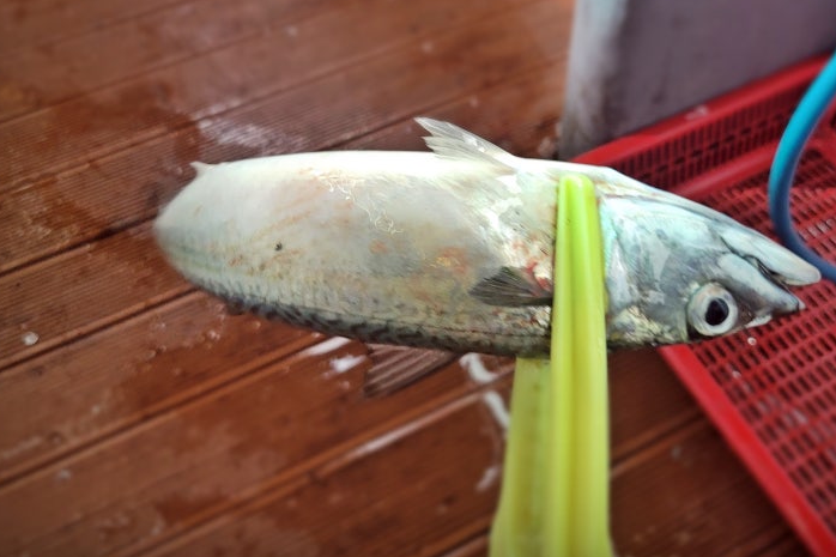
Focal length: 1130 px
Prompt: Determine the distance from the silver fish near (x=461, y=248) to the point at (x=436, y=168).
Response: 1.4 inches

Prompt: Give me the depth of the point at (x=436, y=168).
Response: 16.6 inches

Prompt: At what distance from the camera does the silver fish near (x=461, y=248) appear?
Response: 15.9 inches

